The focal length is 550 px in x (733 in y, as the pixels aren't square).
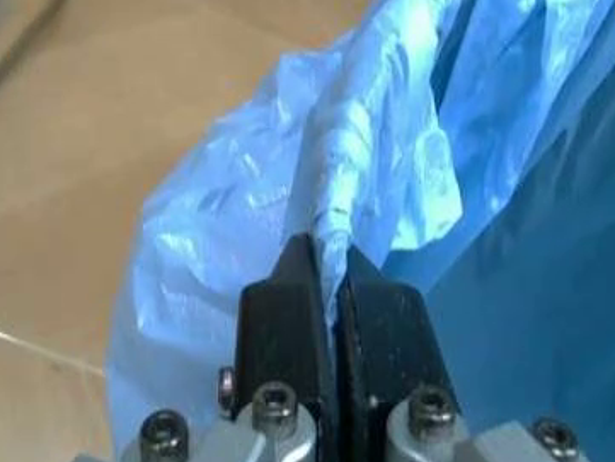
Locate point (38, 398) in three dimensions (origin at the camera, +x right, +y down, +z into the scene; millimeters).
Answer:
(-213, 99, 419)

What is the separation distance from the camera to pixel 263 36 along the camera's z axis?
2.278ft

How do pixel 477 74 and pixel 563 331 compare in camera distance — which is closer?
pixel 477 74

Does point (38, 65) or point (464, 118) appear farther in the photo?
point (38, 65)

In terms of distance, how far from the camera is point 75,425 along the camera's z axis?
0.42 m

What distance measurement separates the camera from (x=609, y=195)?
0.20m

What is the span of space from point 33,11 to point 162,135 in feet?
0.63

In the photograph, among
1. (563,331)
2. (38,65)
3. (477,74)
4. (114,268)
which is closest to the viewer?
(477,74)

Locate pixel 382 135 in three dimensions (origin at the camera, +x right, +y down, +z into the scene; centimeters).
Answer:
(1.9, -1.8, 14.0)

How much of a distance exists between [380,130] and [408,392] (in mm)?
62

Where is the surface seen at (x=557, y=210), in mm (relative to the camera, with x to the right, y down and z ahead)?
(91, -5, 207)

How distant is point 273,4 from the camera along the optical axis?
2.390 feet

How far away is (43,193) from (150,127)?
0.12 metres

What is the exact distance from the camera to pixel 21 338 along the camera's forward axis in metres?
0.44

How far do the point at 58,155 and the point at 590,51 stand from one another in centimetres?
48.4

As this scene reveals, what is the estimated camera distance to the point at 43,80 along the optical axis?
56.7 cm

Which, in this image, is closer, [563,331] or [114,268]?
[563,331]

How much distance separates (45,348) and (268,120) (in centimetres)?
35.0

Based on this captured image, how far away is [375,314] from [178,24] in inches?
24.23

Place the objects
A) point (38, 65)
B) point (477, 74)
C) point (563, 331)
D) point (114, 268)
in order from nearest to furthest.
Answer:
point (477, 74), point (563, 331), point (114, 268), point (38, 65)

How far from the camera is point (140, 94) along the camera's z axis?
595mm

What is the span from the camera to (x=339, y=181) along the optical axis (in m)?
0.12

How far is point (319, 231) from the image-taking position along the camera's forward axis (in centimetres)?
11.5
